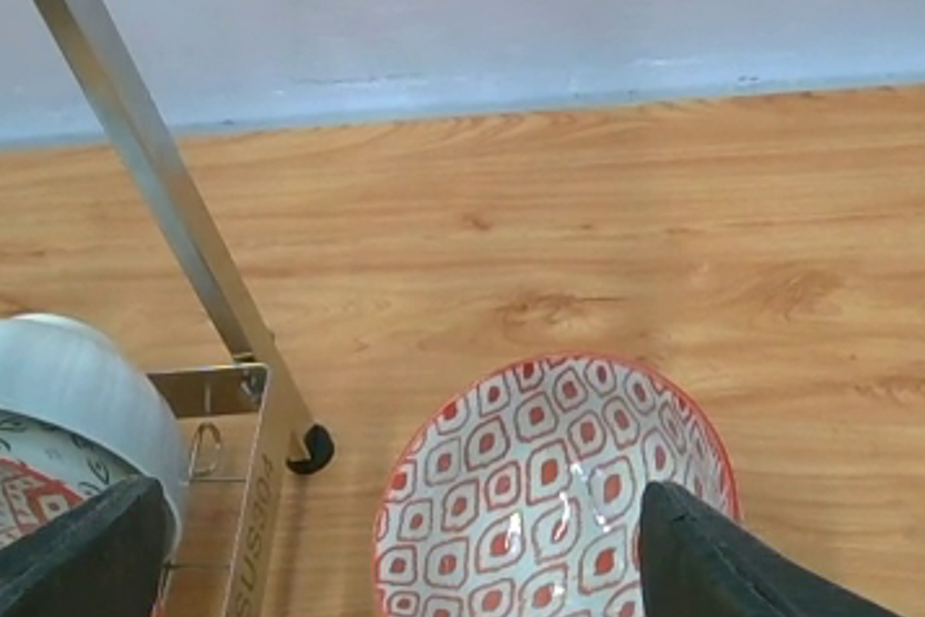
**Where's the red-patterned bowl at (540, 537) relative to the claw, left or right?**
right

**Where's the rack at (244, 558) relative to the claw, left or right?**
left

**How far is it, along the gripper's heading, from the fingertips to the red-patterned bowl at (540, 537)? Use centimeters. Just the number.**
10.5

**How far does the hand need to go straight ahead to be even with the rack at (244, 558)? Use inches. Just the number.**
3.7

